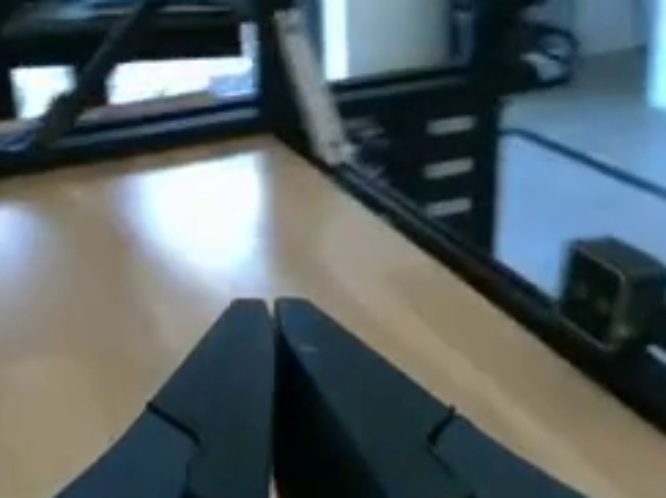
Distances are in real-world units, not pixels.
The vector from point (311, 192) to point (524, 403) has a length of 28.6 cm.
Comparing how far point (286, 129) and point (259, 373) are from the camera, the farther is point (286, 129).
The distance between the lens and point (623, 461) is 40.1 cm.
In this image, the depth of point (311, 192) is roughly 67.7 cm.
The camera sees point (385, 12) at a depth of 285.2 cm.
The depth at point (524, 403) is 43.7 cm.
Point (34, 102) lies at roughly 101.3 cm from the camera.
